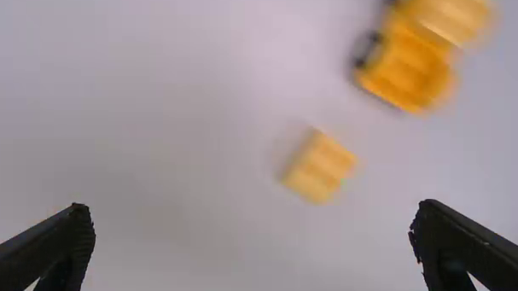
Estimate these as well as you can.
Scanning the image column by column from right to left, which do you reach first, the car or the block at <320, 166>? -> The car
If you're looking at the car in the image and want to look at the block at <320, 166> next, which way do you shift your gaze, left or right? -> Left
